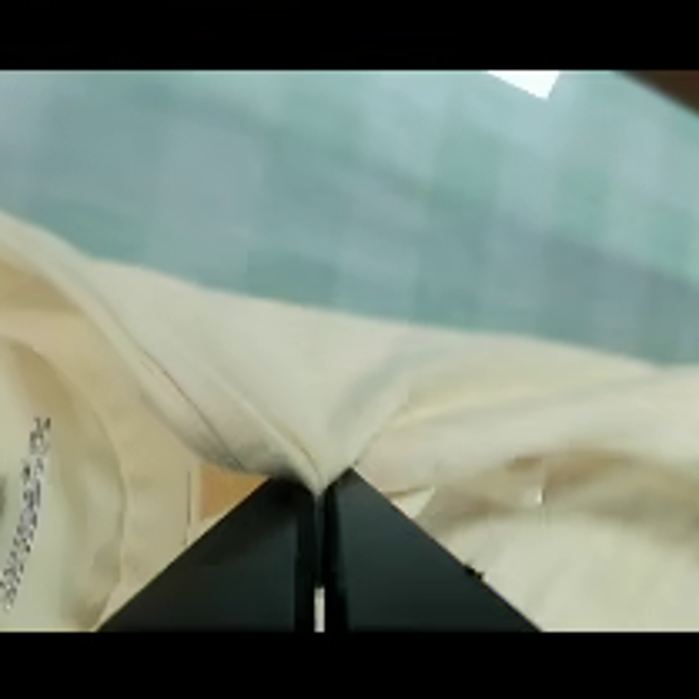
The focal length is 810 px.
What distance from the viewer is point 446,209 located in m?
0.33

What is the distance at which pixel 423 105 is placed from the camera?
32.0 cm

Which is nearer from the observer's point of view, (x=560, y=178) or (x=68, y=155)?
(x=68, y=155)

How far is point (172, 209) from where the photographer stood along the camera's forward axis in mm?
263

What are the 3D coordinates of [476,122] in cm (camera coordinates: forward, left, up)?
(33.8, -5.3, 9.5)

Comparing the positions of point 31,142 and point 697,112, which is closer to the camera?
point 31,142

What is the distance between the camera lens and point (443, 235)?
1.088ft

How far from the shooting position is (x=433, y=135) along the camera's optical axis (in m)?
0.33

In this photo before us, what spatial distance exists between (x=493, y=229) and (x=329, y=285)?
0.09 metres

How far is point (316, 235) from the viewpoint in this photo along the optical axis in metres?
0.30

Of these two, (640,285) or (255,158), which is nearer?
(255,158)

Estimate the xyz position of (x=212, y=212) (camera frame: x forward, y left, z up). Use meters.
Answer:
(0.271, 0.046, 0.046)

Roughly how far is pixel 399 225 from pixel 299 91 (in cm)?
6.5

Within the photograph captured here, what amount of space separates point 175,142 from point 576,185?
198mm

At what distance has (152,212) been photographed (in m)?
0.26

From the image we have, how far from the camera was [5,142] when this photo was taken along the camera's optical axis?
231 mm

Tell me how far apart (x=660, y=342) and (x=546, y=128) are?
5.31 inches

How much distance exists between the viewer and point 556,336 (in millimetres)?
375

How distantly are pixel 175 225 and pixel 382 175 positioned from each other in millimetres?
89

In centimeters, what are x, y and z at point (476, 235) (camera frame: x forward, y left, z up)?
(34.2, -5.4, 4.8)

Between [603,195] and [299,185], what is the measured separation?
0.558ft
